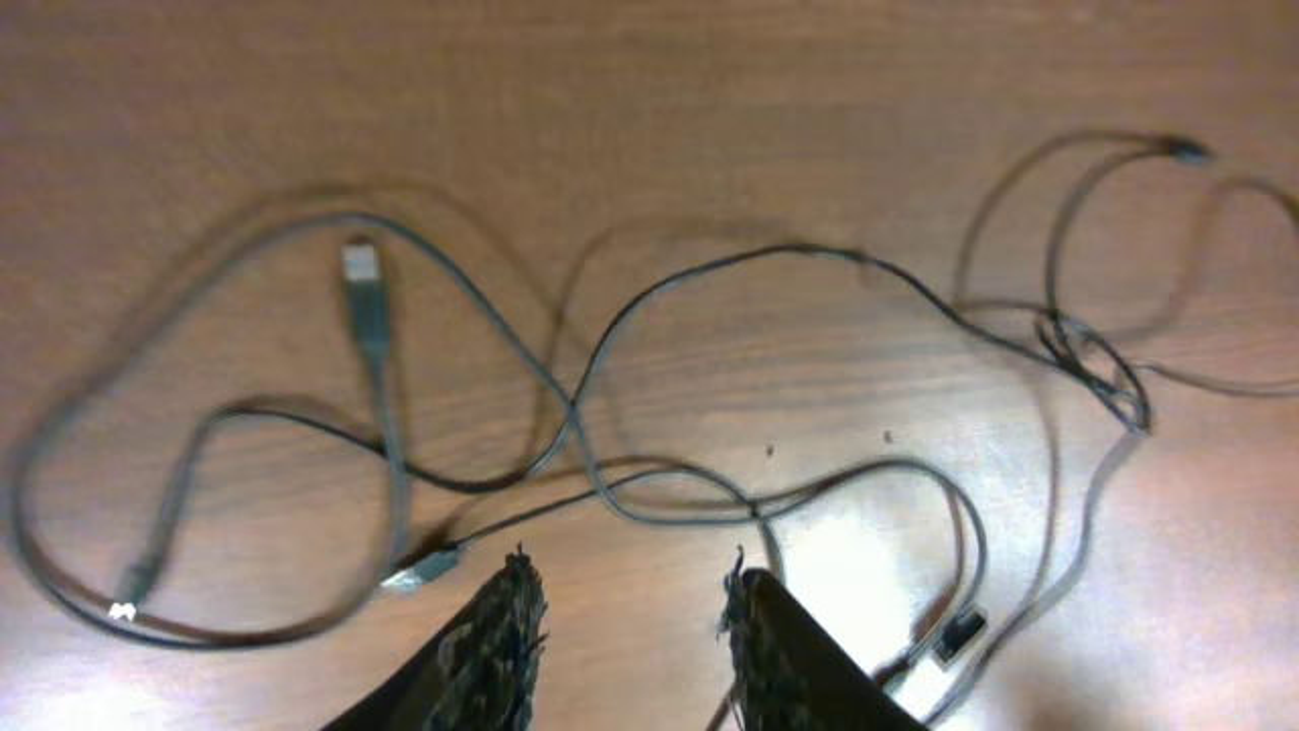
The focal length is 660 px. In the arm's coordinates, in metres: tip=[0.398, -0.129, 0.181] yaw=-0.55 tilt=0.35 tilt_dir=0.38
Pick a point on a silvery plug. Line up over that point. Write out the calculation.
Silvery plug: pixel (362, 275)
Spot straight below the gripper: (552, 367)
Error right in the image: about -0.073 m
Error up in the image: about 0.039 m
Image right, in the arm's axes = (cos(yaw), sin(yaw)) = (cos(-0.55), sin(-0.55)) = (0.853, -0.523)
Image up, in the arm's axes = (-sin(yaw), cos(yaw)) = (0.523, 0.853)
Move = error right * image right + error up * image up = -0.073 * (0.853, -0.523) + 0.039 * (0.523, 0.853) = (-0.042, 0.071) m
Goal = tip + move = (0.398, -0.129) + (-0.042, 0.071) = (0.356, -0.058) m
Distance to move = sqrt((-0.042)^2 + 0.071^2) = 0.082 m
Lined up before the move (within 0.02 m)? 0.082 >= 0.02, so no
